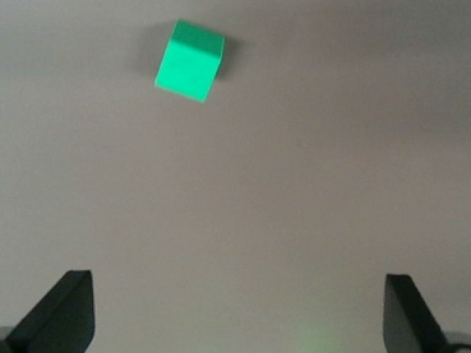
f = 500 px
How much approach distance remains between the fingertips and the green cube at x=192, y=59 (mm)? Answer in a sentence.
The forward distance from the fingertips along the approach axis to the green cube at x=192, y=59 is 162 mm.
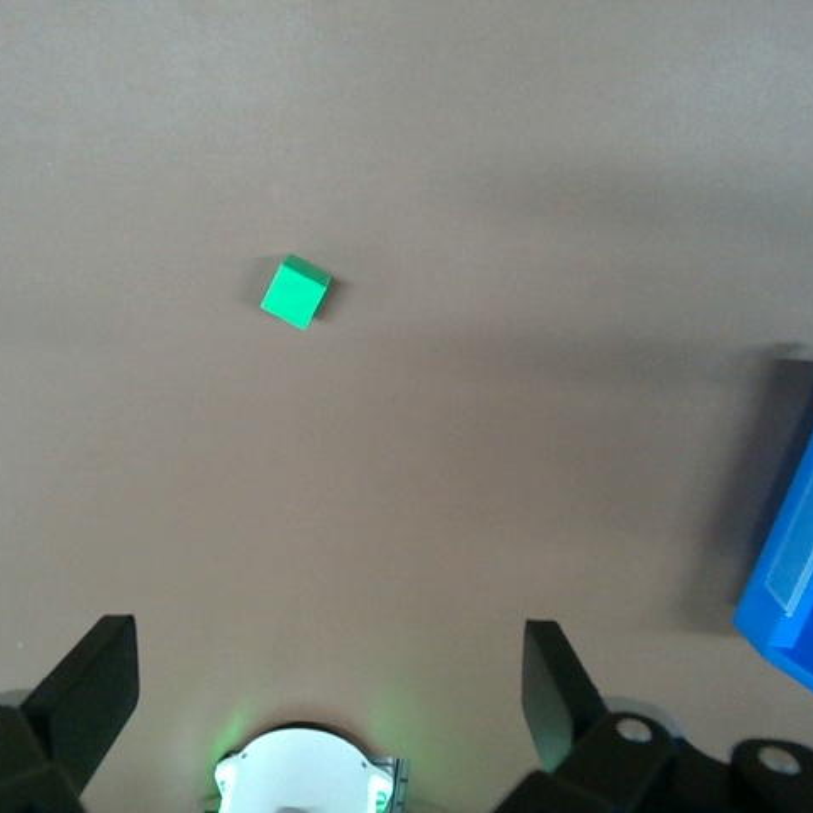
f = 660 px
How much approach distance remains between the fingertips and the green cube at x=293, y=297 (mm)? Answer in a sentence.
The forward distance from the fingertips along the approach axis to the green cube at x=293, y=297 is 303 mm.
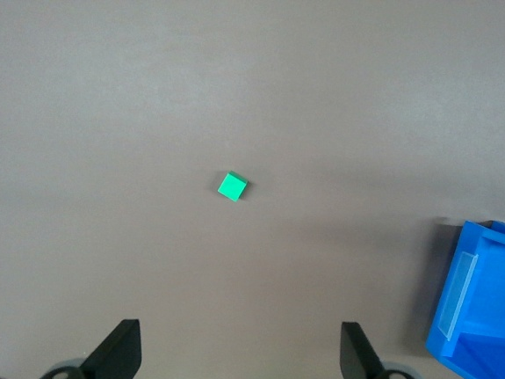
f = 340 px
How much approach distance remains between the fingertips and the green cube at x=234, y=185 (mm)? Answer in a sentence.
The forward distance from the fingertips along the approach axis to the green cube at x=234, y=185 is 402 mm.
